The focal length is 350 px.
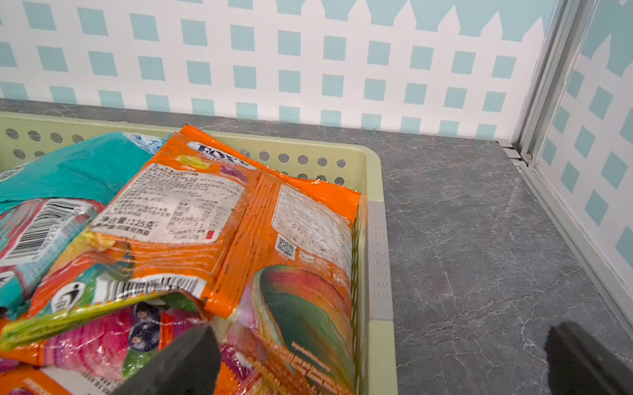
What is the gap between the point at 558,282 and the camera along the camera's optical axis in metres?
0.280

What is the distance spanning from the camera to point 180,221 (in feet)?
0.557

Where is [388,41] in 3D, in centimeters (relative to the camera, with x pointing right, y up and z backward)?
(9.8, 19.8, -45.4)

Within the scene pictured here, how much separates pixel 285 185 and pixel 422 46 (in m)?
0.319

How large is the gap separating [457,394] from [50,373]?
213 mm

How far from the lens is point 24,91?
548mm

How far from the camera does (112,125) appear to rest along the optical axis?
29.1 cm

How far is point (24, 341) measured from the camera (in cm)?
15.5

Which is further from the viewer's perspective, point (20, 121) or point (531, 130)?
point (531, 130)

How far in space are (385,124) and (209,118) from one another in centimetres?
24.3

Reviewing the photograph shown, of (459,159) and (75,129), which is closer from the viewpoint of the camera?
(75,129)

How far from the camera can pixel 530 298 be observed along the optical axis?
26.9 cm

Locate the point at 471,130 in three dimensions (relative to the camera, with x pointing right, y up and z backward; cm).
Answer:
(24.2, 9.7, -51.2)

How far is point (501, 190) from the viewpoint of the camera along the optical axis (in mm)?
378

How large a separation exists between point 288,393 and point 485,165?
371 millimetres

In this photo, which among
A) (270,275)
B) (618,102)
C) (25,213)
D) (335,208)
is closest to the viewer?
(270,275)

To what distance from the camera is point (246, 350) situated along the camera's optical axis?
14.0 centimetres

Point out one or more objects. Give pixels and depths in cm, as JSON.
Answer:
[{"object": "teal bag", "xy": [63, 176], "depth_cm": 21.1}]
